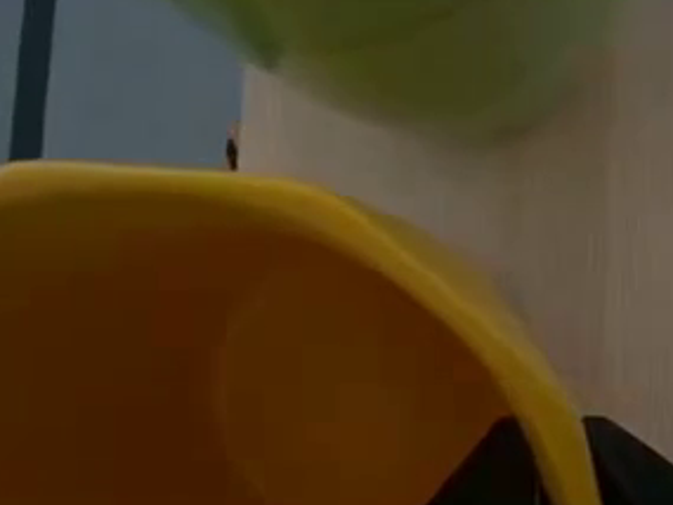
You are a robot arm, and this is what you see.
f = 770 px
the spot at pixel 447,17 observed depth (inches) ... 4
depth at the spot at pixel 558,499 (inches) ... 3
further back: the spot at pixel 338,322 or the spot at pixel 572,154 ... spot at pixel 572,154
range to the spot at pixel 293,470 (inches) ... 6
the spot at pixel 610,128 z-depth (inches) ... 6
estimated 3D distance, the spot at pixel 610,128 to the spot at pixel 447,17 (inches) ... 3
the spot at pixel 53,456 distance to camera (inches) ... 5
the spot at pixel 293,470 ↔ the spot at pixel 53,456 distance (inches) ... 2
